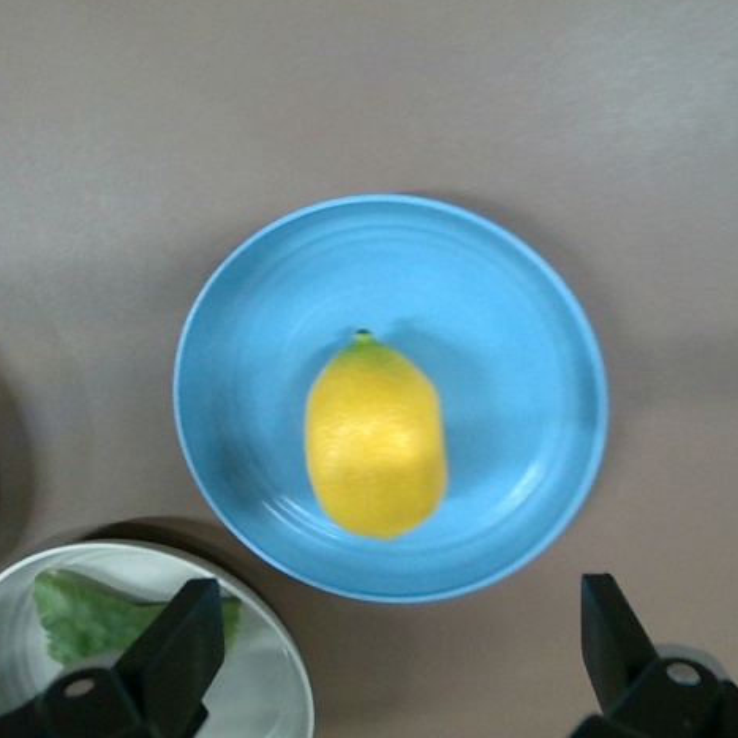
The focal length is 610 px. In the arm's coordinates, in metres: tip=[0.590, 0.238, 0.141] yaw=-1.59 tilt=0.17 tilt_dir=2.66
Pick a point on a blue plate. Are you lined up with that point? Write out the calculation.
Blue plate: at (424, 272)
Spot straight below the gripper: (431, 444)
Offset right in the picture ≈ -0.006 m
Offset up in the picture ≈ 0.066 m
Picture right, in the arm's axes = (cos(yaw), sin(yaw)) = (cos(-1.59), sin(-1.59)) = (-0.019, -1.000)
Picture up, in the arm's axes = (-sin(yaw), cos(yaw)) = (1.000, -0.019)
Move = offset right * picture right + offset up * picture up = -0.006 * (-0.019, -1.000) + 0.066 * (1.000, -0.019) = (0.066, 0.005) m
Goal = tip + move = (0.590, 0.238) + (0.066, 0.005) = (0.656, 0.243) m
Length of the move = sqrt(0.066^2 + 0.005^2) = 0.066 m
Lined up (within 0.02 m)? 0.066 >= 0.02, so no
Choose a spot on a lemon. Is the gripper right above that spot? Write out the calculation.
Lemon: at (373, 421)
Spot straight below the gripper: (431, 444)
Offset right in the picture ≈ -0.022 m
Offset up in the picture ≈ 0.014 m
Picture right, in the arm's axes = (cos(yaw), sin(yaw)) = (cos(-1.59), sin(-1.59)) = (-0.019, -1.000)
Picture up, in the arm's axes = (-sin(yaw), cos(yaw)) = (1.000, -0.019)
Move = offset right * picture right + offset up * picture up = -0.022 * (-0.019, -1.000) + 0.014 * (1.000, -0.019) = (0.014, 0.022) m
Goal = tip + move = (0.590, 0.238) + (0.014, 0.022) = (0.604, 0.260) m
Length of the move = sqrt(0.014^2 + 0.022^2) = 0.026 m
Lined up (within 0.02 m)? 0.026 >= 0.02, so no
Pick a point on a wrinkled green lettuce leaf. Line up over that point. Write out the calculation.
Wrinkled green lettuce leaf: at (89, 620)
Spot straight below the gripper: (431, 444)
Offset right in the picture ≈ -0.187 m
Offset up in the picture ≈ -0.117 m
Picture right, in the arm's axes = (cos(yaw), sin(yaw)) = (cos(-1.59), sin(-1.59)) = (-0.019, -1.000)
Picture up, in the arm's axes = (-sin(yaw), cos(yaw)) = (1.000, -0.019)
Move = offset right * picture right + offset up * picture up = -0.187 * (-0.019, -1.000) + (-0.117) * (1.000, -0.019) = (-0.113, 0.189) m
Goal = tip + move = (0.590, 0.238) + (-0.113, 0.189) = (0.477, 0.427) m
Length of the move = sqrt((-0.113)^2 + 0.189^2) = 0.220 m
Already lined up (within 0.02 m)? 0.220 >= 0.02, so no
